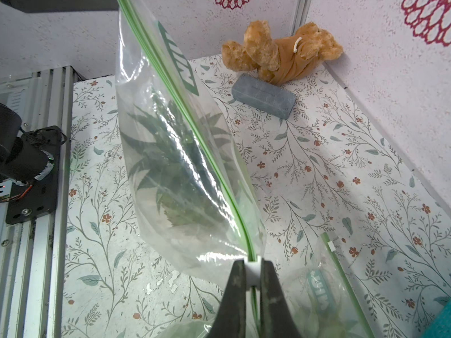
Prompt: Width of the grey block seen at <260, 94> please.
Response: around 2.8 inches

Prompt: Is the brown teddy bear seen at <284, 59> or is the green zip strip seen at <324, 236> the farther one from the camera?
Response: the brown teddy bear

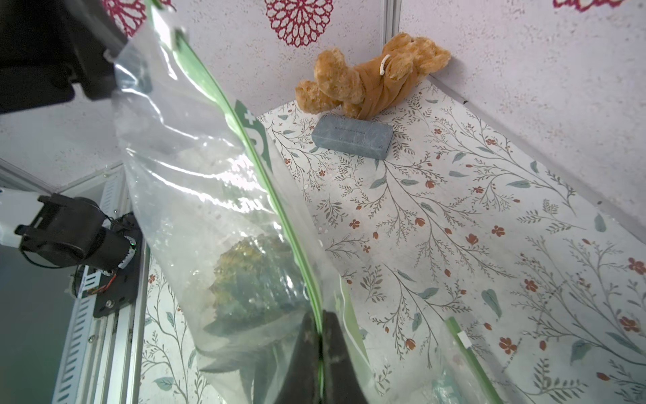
Prompt: Is the green zipper strip seen at <454, 327> or is the grey block seen at <342, 133> the farther one from the camera?
Response: the grey block

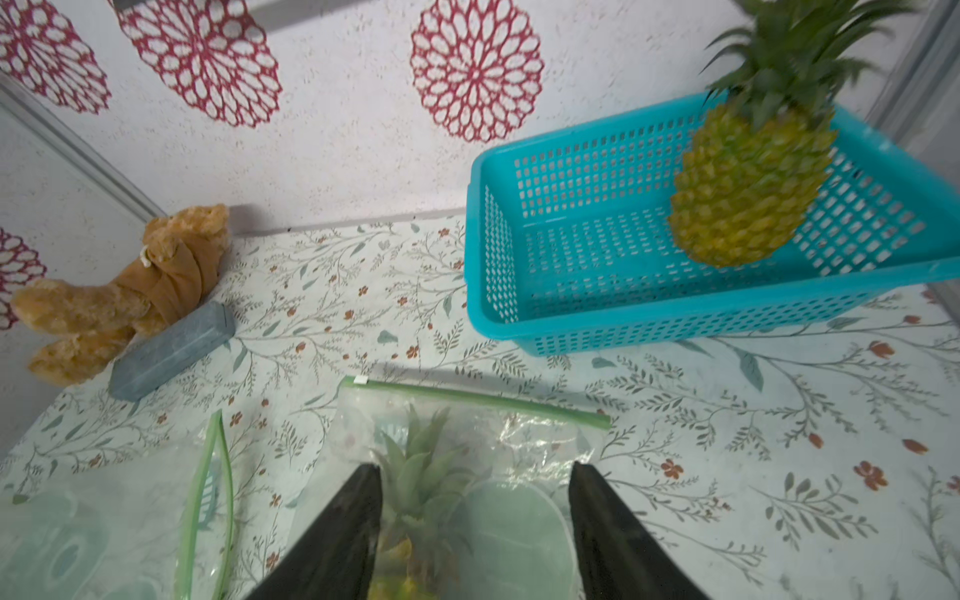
Prompt: Is the basket seen at <581, 278> or is the pineapple seen at <751, 178> the farther one from the camera?
Response: the basket

